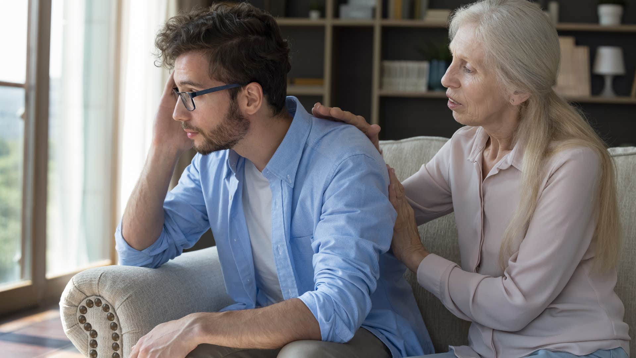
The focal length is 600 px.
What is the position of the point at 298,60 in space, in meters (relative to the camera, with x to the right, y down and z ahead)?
(-0.15, -0.93, 4.71)

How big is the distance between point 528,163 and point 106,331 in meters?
0.98

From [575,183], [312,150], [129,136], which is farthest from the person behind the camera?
[129,136]

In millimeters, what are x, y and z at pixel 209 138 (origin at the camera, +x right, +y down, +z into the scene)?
(-254, -95, 1410)

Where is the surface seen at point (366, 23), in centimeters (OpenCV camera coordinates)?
(35, -110, 427)

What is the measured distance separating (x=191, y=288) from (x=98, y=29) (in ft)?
8.59

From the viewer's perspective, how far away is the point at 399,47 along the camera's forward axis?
4.59m

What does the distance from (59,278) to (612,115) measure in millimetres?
3878

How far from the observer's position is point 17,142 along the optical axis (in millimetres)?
3062

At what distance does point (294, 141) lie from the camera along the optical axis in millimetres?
1404

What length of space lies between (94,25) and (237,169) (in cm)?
252

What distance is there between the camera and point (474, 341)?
1355mm

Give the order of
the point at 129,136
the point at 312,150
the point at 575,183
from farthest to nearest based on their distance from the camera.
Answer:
the point at 129,136 > the point at 312,150 > the point at 575,183

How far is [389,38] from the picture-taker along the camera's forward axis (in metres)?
4.61

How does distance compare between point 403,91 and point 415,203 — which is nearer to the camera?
point 415,203

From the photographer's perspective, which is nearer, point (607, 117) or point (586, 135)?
point (586, 135)

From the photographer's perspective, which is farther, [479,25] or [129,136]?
[129,136]

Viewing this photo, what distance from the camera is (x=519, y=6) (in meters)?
1.30

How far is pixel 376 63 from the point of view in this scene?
169 inches

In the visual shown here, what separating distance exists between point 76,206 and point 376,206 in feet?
8.85

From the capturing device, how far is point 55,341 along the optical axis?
262 cm

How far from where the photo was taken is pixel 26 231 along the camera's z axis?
123 inches

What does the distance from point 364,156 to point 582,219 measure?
461mm
